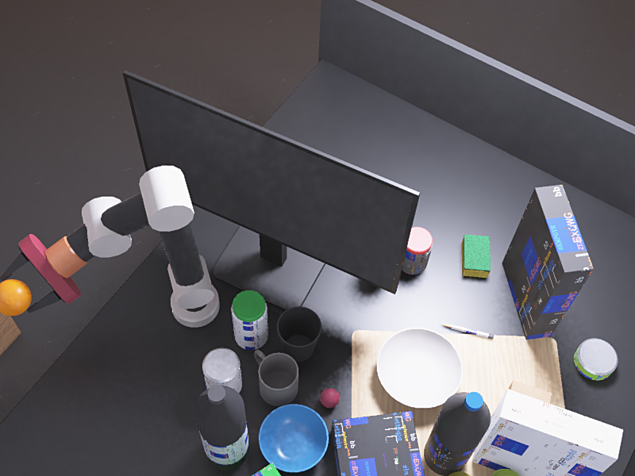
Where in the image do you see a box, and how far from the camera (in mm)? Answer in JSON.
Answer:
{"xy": [546, 262], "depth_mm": 1684}

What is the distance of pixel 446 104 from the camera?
211.7cm

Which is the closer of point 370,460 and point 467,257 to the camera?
point 370,460

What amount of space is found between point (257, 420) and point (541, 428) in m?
0.578

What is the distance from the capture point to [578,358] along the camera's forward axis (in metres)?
1.809

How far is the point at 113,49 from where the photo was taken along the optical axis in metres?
3.193

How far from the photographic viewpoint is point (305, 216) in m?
1.680

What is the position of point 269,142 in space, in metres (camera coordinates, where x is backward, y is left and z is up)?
(-1.530, 0.086, 0.171)

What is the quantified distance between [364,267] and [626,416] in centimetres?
63.1

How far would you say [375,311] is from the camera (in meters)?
1.885

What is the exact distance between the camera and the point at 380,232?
5.238 ft

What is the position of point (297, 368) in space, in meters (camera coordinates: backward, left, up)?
(-1.712, 0.040, -0.261)

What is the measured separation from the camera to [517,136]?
2.056m

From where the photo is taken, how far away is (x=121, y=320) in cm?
185.5

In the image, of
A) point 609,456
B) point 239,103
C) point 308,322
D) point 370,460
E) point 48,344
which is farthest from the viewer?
point 239,103

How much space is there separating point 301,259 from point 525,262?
492 millimetres

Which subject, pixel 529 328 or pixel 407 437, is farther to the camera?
pixel 529 328

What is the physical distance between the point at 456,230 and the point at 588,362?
0.423m
